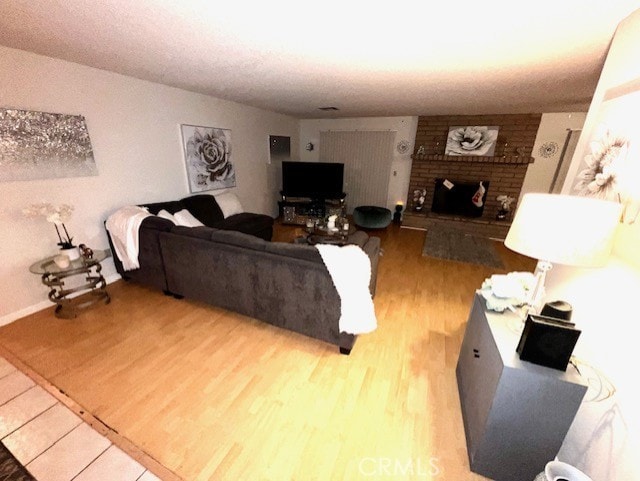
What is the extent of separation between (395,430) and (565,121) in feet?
18.9

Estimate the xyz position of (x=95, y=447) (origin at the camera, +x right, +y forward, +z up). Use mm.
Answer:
(-1183, 1324, -1091)

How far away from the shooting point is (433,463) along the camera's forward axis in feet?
4.28

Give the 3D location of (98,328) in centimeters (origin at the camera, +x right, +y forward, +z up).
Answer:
(-192, 217, -76)

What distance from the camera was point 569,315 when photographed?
1.14 metres

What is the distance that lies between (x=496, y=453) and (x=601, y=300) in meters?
0.87

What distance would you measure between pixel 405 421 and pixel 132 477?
1.45 metres

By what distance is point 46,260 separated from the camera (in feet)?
7.44

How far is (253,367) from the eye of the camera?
6.08 feet

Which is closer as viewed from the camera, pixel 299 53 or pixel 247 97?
pixel 299 53

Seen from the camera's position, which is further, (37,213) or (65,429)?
(37,213)

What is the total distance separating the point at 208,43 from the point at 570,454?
124 inches

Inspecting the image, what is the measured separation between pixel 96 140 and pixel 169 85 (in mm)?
1119

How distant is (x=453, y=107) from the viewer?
400 centimetres

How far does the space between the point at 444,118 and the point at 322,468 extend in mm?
5738

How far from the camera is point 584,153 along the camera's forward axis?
1.54m

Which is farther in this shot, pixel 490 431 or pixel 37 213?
pixel 37 213

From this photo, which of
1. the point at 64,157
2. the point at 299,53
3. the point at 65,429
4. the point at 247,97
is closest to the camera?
the point at 65,429

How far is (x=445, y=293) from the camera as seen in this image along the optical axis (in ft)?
9.55

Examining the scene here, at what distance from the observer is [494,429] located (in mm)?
1159

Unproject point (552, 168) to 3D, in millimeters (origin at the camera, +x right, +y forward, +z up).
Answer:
(4281, 4625, 1326)

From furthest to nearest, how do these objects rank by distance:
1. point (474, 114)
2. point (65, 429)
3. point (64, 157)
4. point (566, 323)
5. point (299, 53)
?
point (474, 114) → point (64, 157) → point (299, 53) → point (65, 429) → point (566, 323)

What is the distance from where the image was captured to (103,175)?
8.66 feet
